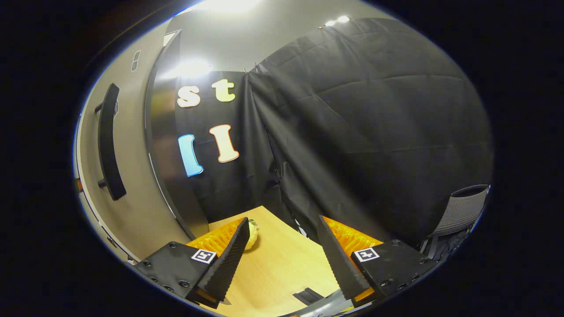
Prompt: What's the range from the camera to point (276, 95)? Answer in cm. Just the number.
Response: 85.0

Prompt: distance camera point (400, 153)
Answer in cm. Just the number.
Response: 40.8

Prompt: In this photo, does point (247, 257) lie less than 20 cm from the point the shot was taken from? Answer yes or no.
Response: no

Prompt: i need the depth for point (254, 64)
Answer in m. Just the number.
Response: 1.078

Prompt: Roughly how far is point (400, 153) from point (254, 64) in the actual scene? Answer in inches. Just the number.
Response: 58.5

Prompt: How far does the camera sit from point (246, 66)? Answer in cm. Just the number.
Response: 111.0

